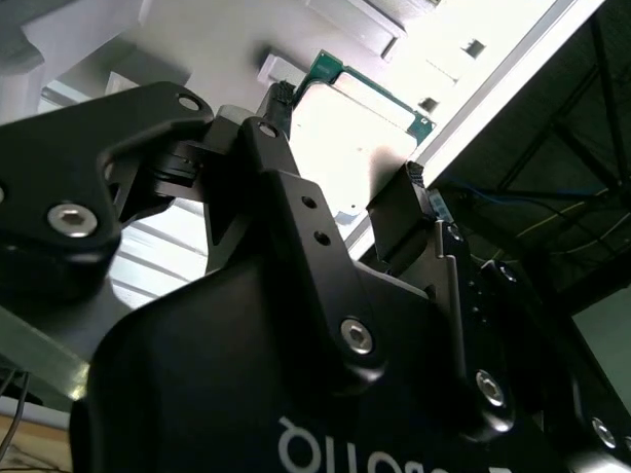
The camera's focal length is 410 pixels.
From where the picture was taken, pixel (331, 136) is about 14.6 cm away.
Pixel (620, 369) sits 105.8 cm from the camera.
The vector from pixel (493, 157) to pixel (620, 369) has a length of 65.0 cm.
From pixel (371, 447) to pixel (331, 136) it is 10.7 cm.
